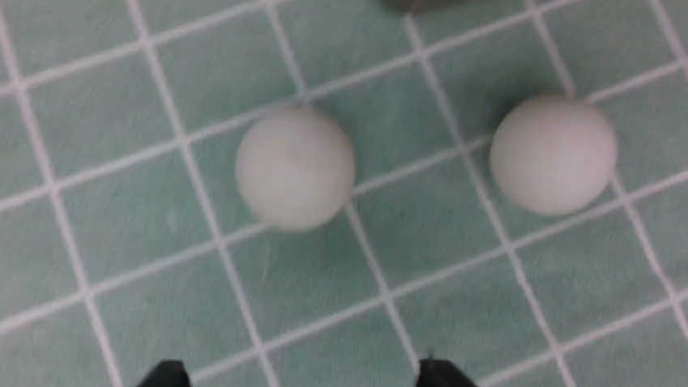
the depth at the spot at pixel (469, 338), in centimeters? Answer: About 26.6 cm
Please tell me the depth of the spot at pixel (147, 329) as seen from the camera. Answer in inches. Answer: About 9.7 in
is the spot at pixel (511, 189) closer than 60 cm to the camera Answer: Yes
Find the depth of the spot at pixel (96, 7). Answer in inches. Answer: About 11.0 in
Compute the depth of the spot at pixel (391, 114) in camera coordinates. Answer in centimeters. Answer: About 28.7 cm
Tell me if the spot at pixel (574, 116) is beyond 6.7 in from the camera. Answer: Yes
